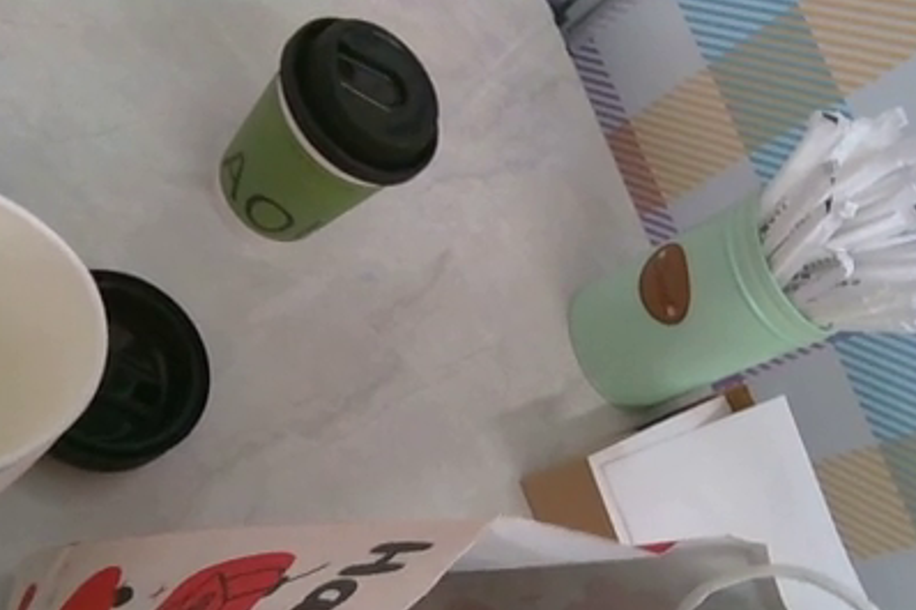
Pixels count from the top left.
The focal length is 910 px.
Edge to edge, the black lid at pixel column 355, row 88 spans 0.087 m.
